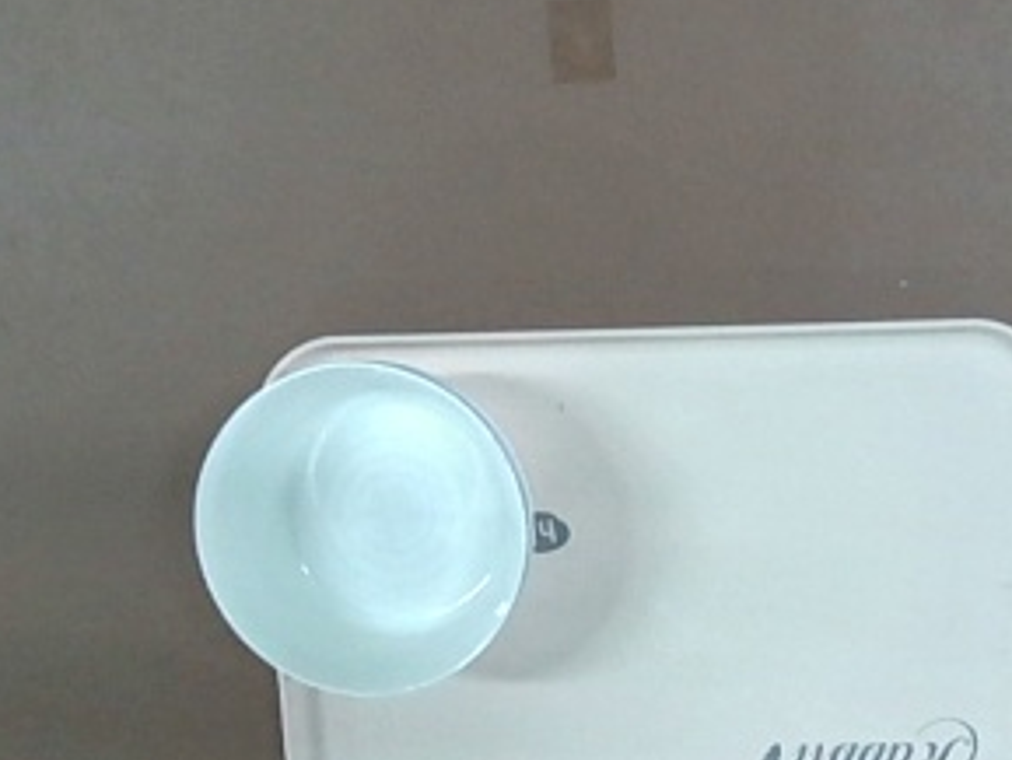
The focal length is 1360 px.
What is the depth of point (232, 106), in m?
0.51
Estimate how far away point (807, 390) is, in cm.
51.7
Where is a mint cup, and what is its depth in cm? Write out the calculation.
Position in the image: (358, 502)
Endpoints: (241, 406), (481, 646)
Size in the image = √((481 - 241)² + (646 - 406)²) = 339 px
Physical size ≈ 12.1 cm
Distance from the camera = focal length · physical size / size in the image = 1360 · 12.1 / 339 = 48.5 cm
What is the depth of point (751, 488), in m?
0.53
